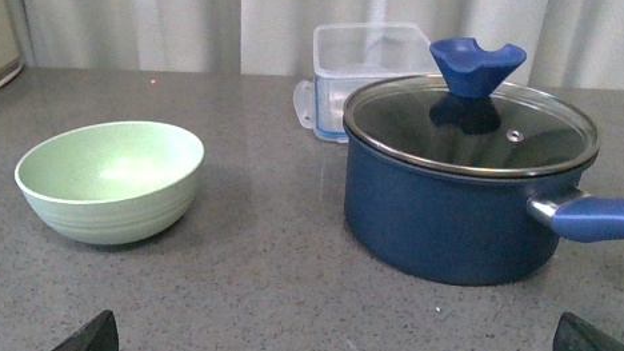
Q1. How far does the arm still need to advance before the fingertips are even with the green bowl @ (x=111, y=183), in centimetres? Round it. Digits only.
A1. 31

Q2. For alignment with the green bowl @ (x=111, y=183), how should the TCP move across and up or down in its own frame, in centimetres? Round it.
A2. 15 to the left; 13 down

